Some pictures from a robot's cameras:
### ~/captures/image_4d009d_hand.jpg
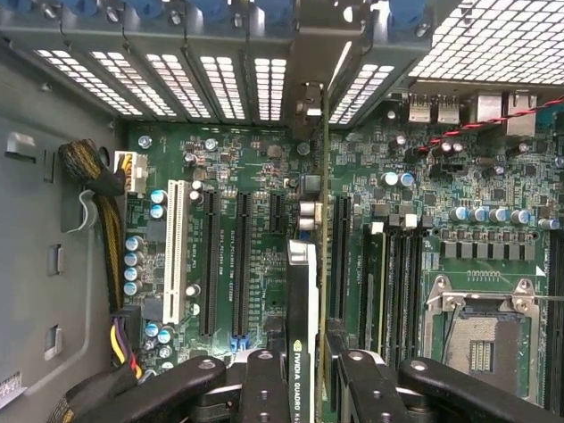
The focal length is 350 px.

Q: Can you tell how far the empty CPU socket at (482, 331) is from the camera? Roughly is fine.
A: 9 inches.
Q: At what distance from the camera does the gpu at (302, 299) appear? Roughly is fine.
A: 5 inches.
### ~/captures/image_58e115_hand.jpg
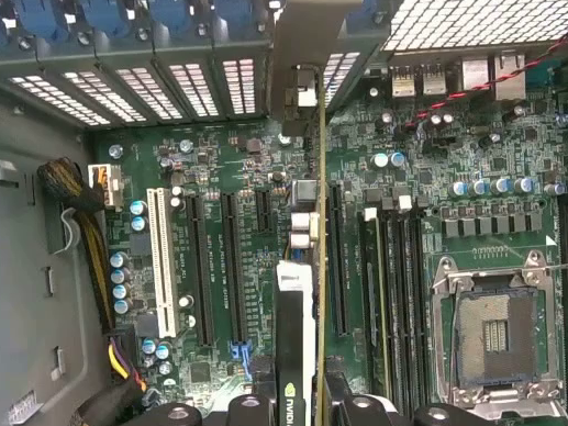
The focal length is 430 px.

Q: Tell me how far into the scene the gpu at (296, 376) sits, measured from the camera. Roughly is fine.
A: 5 inches.
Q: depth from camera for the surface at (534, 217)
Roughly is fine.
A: 10 inches.
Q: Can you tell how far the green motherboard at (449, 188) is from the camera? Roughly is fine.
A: 10 inches.
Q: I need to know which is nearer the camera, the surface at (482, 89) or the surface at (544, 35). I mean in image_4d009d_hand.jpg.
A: The surface at (544, 35).
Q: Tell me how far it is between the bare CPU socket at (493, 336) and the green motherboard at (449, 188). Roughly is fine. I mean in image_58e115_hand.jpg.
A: 4 inches.
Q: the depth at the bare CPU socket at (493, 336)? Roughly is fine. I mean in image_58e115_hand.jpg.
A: 10 inches.
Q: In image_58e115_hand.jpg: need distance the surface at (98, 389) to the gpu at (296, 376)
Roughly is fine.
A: 6 inches.
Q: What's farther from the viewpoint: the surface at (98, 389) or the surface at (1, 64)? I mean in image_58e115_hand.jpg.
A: The surface at (98, 389).
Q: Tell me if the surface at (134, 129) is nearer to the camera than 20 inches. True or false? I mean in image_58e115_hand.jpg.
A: True.
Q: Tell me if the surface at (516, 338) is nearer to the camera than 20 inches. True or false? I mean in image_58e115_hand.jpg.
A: True.
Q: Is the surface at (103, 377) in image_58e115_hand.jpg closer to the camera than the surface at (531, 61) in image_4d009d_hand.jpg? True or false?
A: False.
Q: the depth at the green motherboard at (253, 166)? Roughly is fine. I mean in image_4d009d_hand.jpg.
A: 9 inches.
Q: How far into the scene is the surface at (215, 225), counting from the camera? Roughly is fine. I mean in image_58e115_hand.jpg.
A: 10 inches.
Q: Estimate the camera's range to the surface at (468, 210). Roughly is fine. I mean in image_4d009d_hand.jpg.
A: 9 inches.
